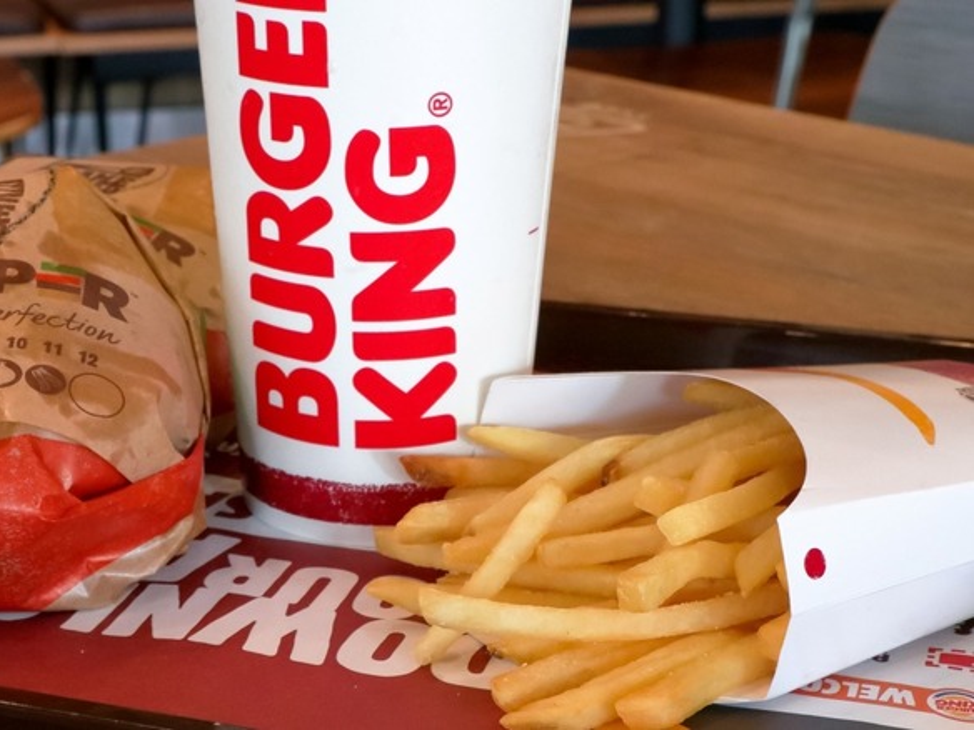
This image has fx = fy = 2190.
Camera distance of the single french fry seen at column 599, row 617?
0.460 metres
